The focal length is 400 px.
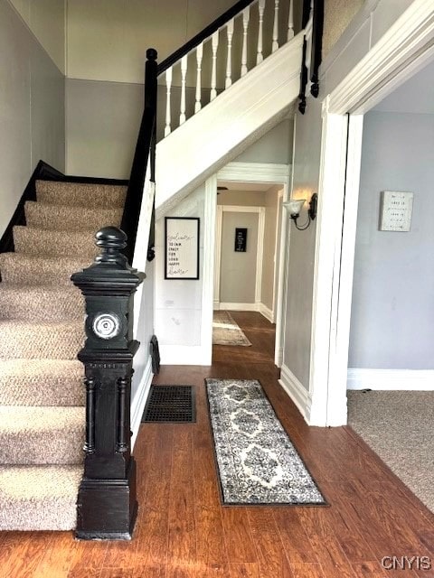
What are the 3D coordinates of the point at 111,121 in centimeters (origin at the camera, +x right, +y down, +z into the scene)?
(-110, -175, 414)

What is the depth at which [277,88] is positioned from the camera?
10.7 feet

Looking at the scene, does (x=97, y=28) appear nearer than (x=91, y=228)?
No

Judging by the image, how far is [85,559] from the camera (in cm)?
157

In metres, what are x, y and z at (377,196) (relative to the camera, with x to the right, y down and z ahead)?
(1.49, -0.86, 3.68)

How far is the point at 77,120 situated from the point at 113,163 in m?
0.56

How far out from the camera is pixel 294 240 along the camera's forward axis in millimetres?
3645

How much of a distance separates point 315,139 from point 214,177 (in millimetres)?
1279

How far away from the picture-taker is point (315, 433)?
109 inches

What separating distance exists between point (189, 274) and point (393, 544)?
302cm

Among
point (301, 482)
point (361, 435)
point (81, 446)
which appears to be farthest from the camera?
point (361, 435)

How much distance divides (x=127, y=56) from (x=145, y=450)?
151 inches

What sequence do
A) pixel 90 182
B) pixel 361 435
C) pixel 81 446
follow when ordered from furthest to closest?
pixel 90 182 → pixel 361 435 → pixel 81 446

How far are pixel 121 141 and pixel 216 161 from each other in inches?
56.7

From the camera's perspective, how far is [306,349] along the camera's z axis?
3127 mm

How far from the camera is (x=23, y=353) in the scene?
2215 millimetres

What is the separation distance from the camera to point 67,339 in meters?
2.22

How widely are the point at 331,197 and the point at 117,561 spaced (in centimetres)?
240

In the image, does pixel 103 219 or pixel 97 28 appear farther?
pixel 97 28

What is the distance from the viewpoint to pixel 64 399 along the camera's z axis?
202cm

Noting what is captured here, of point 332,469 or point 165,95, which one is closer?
point 332,469

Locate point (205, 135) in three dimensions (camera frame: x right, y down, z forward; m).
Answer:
(-0.09, -1.23, 3.19)

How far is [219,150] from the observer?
321 cm
